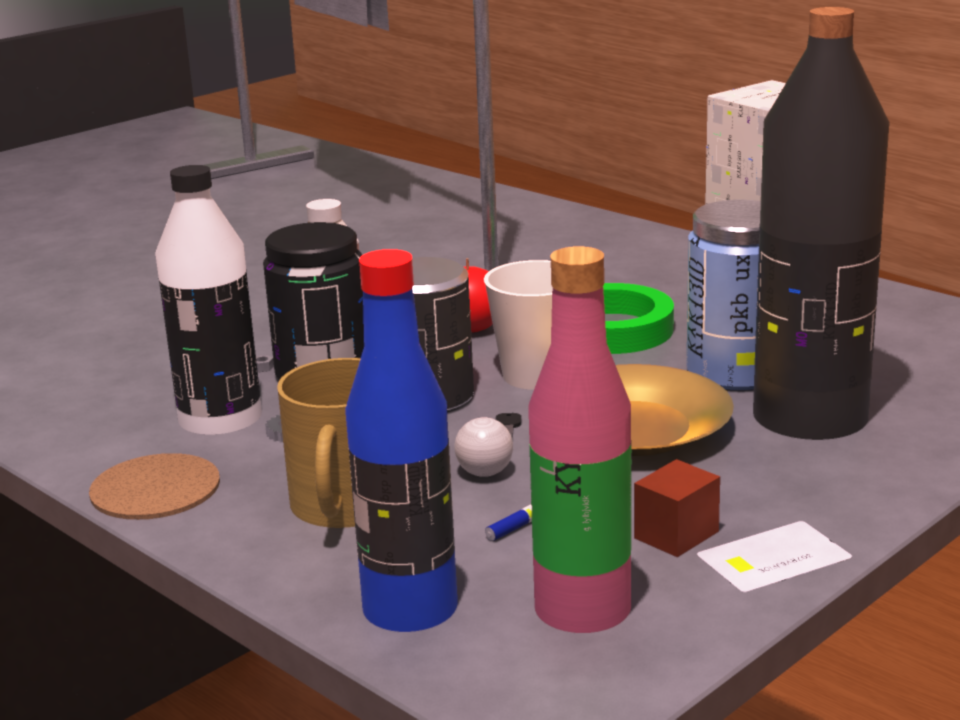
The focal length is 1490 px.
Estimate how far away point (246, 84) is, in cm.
181.0
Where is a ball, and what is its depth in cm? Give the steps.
Position in the image: (483, 447)
Endpoints: (463, 426), (504, 467)
Span in pixels = √((504 − 463)² + (467 − 426)²) = 58 px
Physical span ≈ 4.2 cm
Distance from the camera = focal length × physical span / span in pixels = 1490 × 4.2 / 58 = 107.9 cm
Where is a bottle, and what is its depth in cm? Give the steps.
Position in the image: (580, 459)
Endpoints: (579, 247), (579, 632)
Span in pixels = 632 − 247 = 385 px
Physical span ≈ 23.6 cm
Distance from the camera = focal length × physical span / span in pixels = 1490 × 23.6 / 385 = 91.3 cm
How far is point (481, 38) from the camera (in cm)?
132.0
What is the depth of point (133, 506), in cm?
105.9
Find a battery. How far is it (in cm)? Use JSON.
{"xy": [509, 524], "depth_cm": 100.5}
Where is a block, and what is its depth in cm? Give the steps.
Position in the image: (676, 507)
Endpoints: (676, 459), (676, 556)
Span in pixels = 556 − 459 = 97 px
Physical span ≈ 6.8 cm
Distance from the camera = focal length × physical span / span in pixels = 1490 × 6.8 / 97 = 104.5 cm
